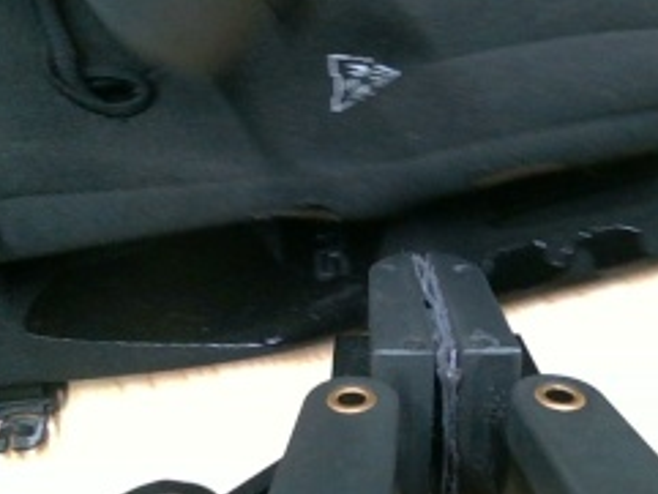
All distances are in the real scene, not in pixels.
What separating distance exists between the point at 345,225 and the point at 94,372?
2.13 inches

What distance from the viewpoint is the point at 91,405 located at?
117 mm

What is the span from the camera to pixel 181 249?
11.7 centimetres

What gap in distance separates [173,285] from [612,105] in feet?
0.29

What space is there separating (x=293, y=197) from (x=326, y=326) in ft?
0.08

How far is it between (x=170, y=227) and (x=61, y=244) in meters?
0.02

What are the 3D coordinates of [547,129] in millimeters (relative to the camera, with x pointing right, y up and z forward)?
(40, 22, 106)

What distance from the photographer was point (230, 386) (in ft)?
0.37

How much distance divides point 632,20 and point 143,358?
0.405 feet

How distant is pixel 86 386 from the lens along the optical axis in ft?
0.38

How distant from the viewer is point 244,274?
11.3 cm

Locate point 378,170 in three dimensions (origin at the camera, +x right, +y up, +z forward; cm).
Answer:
(0.9, 1.3, 10.4)

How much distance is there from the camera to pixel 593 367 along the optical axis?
10.9 cm

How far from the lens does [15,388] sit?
0.379 feet

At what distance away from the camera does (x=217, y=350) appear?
11.0 centimetres

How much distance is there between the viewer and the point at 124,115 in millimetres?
118

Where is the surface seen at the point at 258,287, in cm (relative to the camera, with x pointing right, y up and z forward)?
(-1.3, -0.8, 11.2)

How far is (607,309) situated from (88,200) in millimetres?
96
